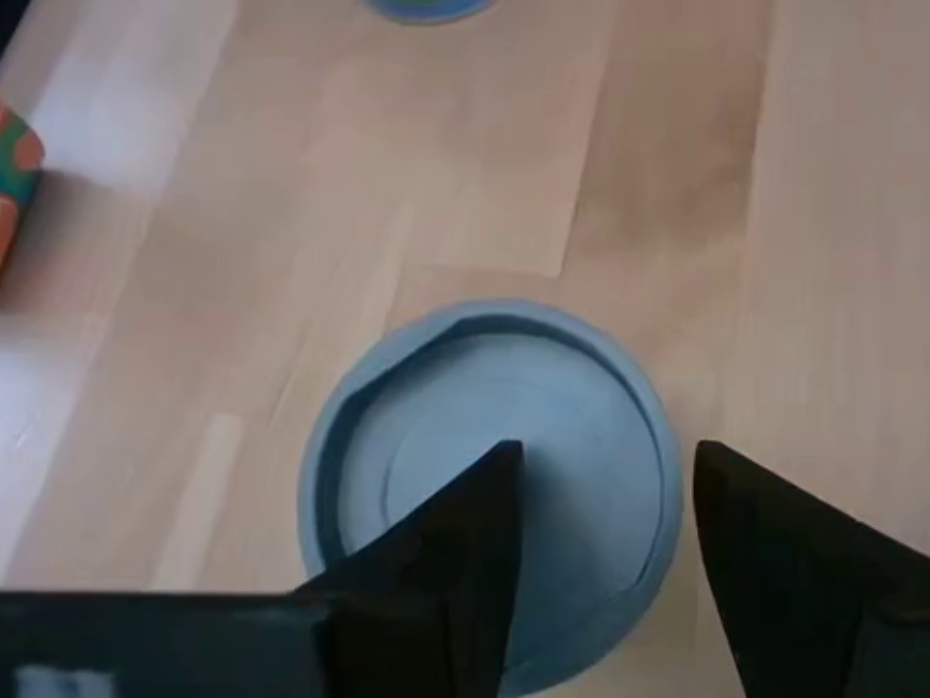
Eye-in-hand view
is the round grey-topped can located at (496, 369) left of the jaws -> Yep.
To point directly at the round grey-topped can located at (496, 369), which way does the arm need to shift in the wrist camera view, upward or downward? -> up
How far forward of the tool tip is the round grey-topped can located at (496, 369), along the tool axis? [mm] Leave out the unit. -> 10
